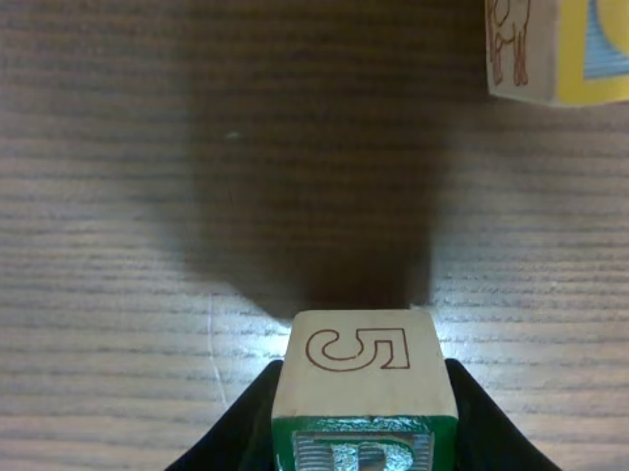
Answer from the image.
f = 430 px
Camera distance of pixel <24, 29>? (in centimetres) Digits only.
8.8
Check: pixel <25, 308> nearer than 5.1 cm to camera?
no
Range to pixel <404, 93>? (in centimetres) Digits only.
8.9
quick check: pixel <188, 334> or pixel <347, 46> closer to cam?
pixel <347, 46>
Is pixel <552, 272> less than 18 cm out from the lens?
yes
How far does the camera sit from pixel <402, 35>? (in centimetres) Digits only.
8.5
How far is pixel <552, 272> to pixel <402, 35>? (in centimetres) Digits only.
6.8
